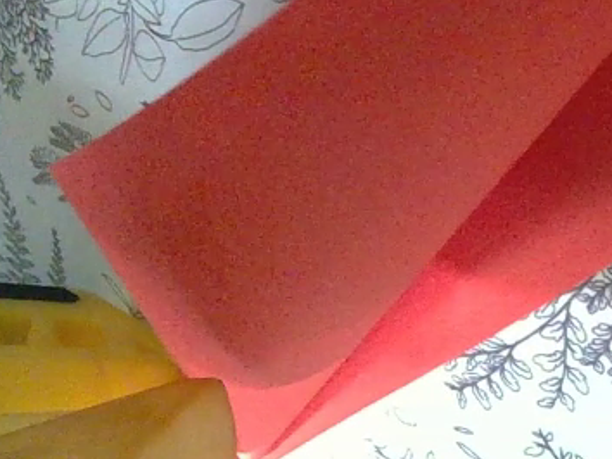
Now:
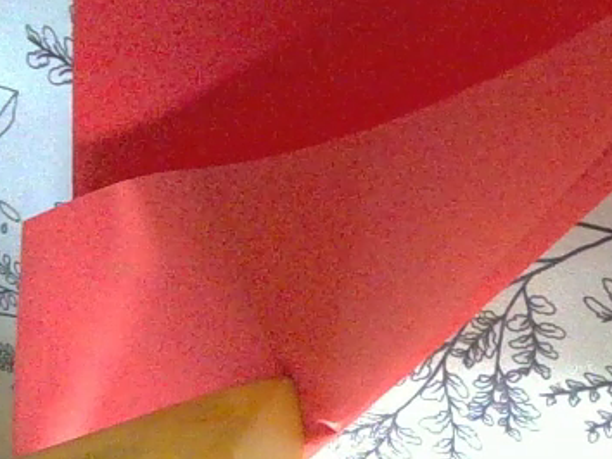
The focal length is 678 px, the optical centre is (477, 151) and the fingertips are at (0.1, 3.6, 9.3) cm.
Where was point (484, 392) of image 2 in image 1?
[601, 340]
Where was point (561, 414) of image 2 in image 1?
out of view
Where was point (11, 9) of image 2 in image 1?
out of view
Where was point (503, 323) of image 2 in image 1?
out of view
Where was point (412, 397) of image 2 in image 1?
[532, 333]
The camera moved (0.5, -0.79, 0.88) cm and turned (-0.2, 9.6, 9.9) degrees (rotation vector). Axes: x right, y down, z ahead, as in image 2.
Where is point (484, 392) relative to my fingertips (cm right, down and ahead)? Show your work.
Match in image 1: (601, 340)
Lens distortion: small
Corrected for the turn = (601, 340) rotated by (0.2, -9.6, -9.9) degrees = (516, 320)
Shift in y = 320 − 392 = -72 px
Pixels from centre = 320 − 151 = 169 px
Depth = (focal length × move down − pixels from centre × move ahead) / shift = (678 × (-0.79) − 169 × 0.88) / (-72) = (-535.62 − 148.72) / (-72) = -684.34 / (-72) = 9.5 cm
Right of the camera = (x − centre x) × depth / focal length = (484 − 477) × 9.5 / 678 = 0.1 cm
Down from the camera = (y − centre y) × depth / focal length = (392 − 151) × 9.5 / 678 = 3.4 cm
Offset = (right, down, depth) − fingertips = (0.1, 3.4, 9.5) − (0.1, 3.6, 9.3) = (0.0, -0.2, 0.2) cm
Would closing now pinch that exact spot? yes
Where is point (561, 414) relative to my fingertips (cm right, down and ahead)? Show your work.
Match in image 1: out of view, so can't triangulate
Estimated depth ≈ 9.2 cm
Right of the camera = (x − centre x) × depth / focal length = (561 − 477) × 9.2 / 678 = 1.1 cm
Down from the camera = (y − centre y) × depth / focal length = (414 − 151) × 9.2 / 678 = 3.6 cm
Offset = (right, down, depth) − fingertips = (1.1, 3.6, 9.2) − (0.1, 3.6, 9.3) = (1.0, 0.0, -0.1) cm
Would closing now pinch that exact spot? yes
